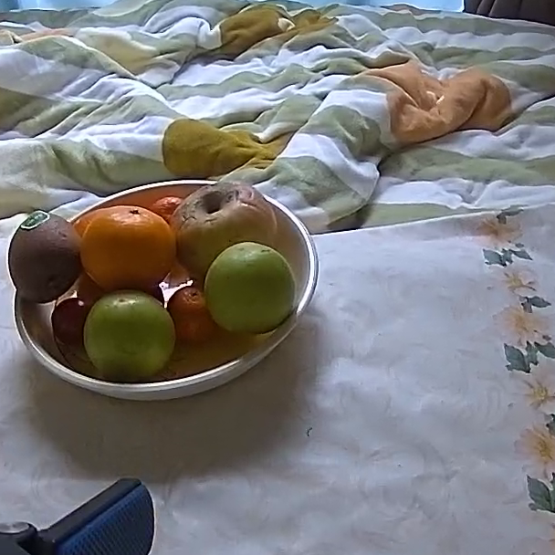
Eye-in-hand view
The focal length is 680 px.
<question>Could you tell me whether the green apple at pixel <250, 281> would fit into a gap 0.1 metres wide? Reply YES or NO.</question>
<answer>YES</answer>
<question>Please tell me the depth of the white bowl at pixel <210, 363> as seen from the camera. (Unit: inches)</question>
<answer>around 15.5 inches</answer>
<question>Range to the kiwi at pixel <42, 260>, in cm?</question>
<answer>around 37.6 centimetres</answer>
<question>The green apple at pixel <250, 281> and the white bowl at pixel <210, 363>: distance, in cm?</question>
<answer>around 5.7 centimetres</answer>
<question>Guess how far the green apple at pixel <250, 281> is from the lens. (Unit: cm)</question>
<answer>around 37.3 centimetres</answer>
